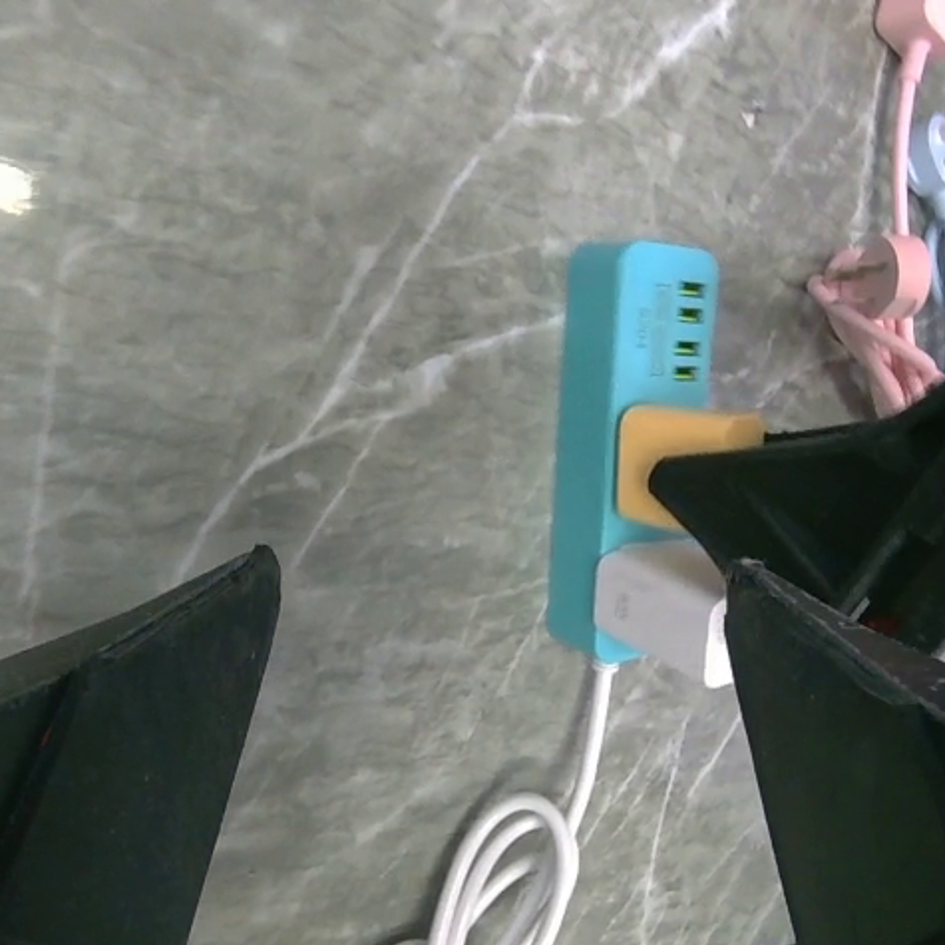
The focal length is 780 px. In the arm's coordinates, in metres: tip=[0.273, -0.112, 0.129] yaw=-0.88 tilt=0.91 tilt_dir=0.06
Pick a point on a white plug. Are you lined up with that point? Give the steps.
White plug: at (659, 591)
Spot straight below the gripper: (281, 479)
Gap right in the image ≈ 0.100 m
Gap up in the image ≈ -0.037 m
Image right, in the arm's axes = (cos(yaw), sin(yaw)) = (cos(-0.88), sin(-0.88)) = (0.637, -0.771)
Image up, in the arm's axes = (-sin(yaw), cos(yaw)) = (0.771, 0.637)
Move = gap right * image right + gap up * image up = 0.100 * (0.637, -0.771) + (-0.037) * (0.771, 0.637) = (0.035, -0.101) m
Goal = tip + move = (0.273, -0.112) + (0.035, -0.101) = (0.308, -0.213) m
Distance to move = sqrt(0.035^2 + (-0.101)^2) = 0.107 m
Lined up (within 0.02 m)? 0.107 >= 0.02, so no
